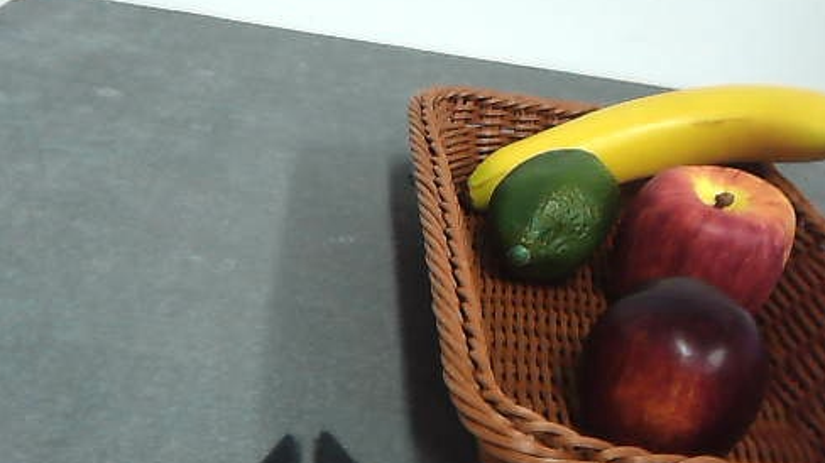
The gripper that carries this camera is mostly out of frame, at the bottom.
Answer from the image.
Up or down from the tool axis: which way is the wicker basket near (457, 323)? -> Down
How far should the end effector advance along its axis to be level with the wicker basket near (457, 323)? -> About 12.5 centimetres
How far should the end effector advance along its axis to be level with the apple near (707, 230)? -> About 19.8 centimetres
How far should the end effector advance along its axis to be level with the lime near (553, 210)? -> About 23.0 centimetres
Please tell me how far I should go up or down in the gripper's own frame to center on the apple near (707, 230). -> Down by 2.4 centimetres
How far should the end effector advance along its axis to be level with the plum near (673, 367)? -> About 12.4 centimetres
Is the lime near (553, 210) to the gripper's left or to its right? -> Right
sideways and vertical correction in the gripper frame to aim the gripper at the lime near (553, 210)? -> Right by 10.9 centimetres; down by 2.4 centimetres
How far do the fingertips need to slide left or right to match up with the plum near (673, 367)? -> Right by 12.0 centimetres
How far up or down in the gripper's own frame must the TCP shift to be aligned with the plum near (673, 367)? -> Down by 4.8 centimetres
